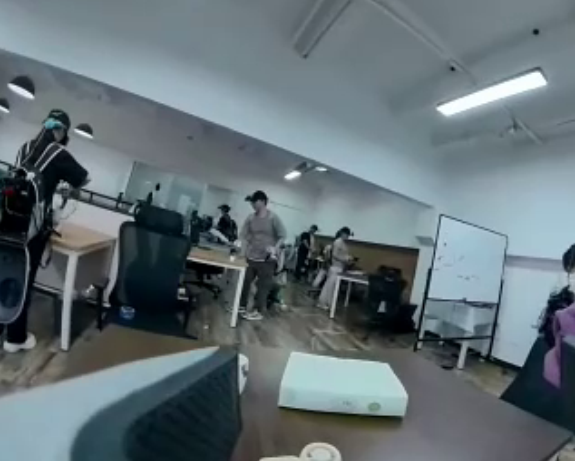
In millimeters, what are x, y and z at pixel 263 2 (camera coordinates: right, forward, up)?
(-490, 2747, 2569)

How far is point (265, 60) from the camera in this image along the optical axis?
3158mm

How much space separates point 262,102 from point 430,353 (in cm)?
376.7

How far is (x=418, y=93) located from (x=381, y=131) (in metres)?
0.753

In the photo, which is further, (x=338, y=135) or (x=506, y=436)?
(x=338, y=135)

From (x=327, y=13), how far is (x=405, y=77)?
4.195 feet

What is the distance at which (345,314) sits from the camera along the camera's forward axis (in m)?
4.654

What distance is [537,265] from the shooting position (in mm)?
2293

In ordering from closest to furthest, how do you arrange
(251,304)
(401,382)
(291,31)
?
(401,382), (291,31), (251,304)

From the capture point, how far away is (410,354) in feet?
3.585

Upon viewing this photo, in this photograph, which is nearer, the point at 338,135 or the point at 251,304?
the point at 338,135

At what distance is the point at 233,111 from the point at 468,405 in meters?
3.331

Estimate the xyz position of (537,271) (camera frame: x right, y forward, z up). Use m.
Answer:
(2.846, 2.284, -0.560)

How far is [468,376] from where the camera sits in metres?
2.357

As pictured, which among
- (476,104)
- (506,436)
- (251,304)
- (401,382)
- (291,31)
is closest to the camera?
(506,436)

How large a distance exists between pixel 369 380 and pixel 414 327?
361.7cm

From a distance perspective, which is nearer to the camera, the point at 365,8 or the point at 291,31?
the point at 365,8

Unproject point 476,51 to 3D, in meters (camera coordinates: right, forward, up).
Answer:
(1.836, 2.078, 1.966)

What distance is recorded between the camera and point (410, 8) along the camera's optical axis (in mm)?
2012

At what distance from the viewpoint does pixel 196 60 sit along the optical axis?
297.0cm

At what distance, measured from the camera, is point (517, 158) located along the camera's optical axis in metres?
2.698

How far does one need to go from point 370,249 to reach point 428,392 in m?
4.813

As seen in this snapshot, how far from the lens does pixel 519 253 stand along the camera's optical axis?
252.7 centimetres
